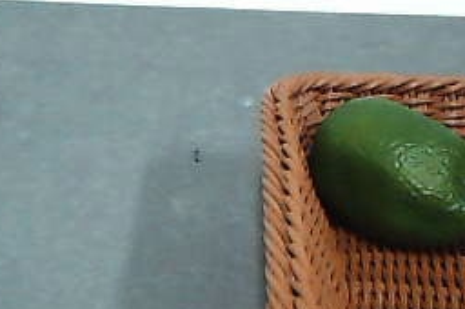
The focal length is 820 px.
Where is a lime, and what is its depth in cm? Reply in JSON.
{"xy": [396, 173], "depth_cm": 34.4}
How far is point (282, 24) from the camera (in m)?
0.694
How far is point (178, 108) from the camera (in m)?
0.533
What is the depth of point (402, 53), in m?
0.641
